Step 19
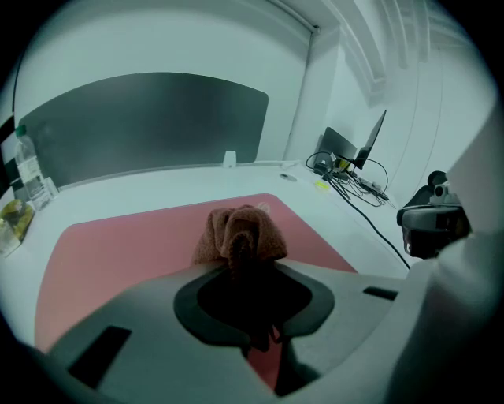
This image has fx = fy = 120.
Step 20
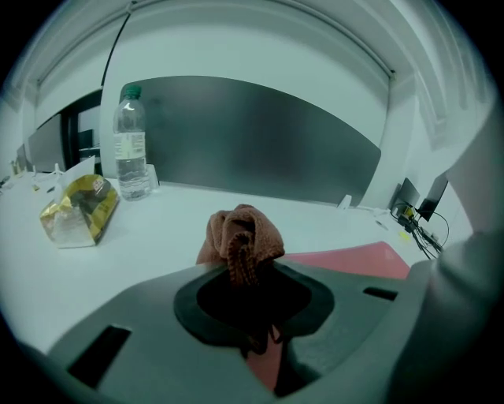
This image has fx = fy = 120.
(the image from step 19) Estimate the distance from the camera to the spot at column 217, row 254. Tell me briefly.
It's roughly 98 mm from the lens.

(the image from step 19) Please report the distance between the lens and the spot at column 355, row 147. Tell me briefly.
879 mm, roughly.

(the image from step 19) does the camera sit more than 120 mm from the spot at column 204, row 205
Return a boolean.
True

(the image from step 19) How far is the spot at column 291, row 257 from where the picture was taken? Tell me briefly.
Close to 150 mm.

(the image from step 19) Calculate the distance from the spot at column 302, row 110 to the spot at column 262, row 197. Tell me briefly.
About 763 mm, straight-line.

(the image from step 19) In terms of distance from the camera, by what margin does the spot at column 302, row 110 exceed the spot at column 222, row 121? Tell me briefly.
Roughly 347 mm.

